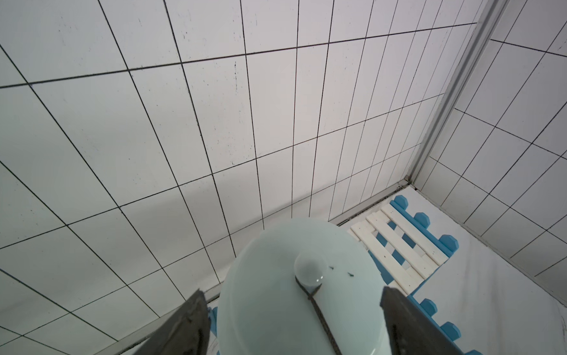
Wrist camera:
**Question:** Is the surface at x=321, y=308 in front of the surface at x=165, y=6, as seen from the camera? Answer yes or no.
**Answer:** yes

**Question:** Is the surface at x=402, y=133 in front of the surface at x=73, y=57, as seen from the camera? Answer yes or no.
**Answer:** no

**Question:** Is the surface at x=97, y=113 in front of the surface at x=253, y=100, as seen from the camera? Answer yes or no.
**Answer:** yes

